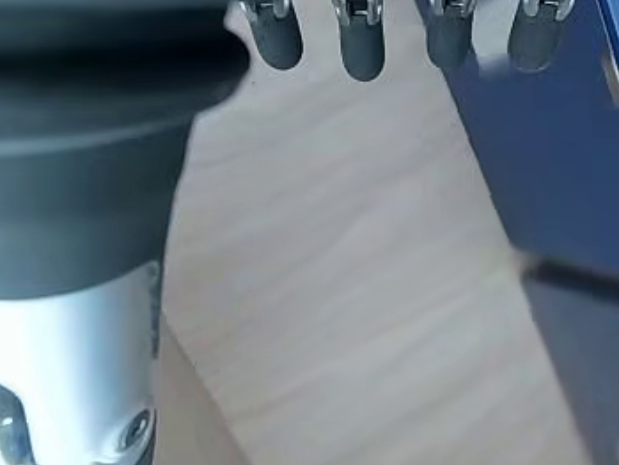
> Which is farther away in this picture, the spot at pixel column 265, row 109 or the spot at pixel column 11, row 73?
The spot at pixel column 265, row 109 is the more distant one.
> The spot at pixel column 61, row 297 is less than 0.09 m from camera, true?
yes
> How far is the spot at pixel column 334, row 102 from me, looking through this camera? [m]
Looks like 0.449 m.
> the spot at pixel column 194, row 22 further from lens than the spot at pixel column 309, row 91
no
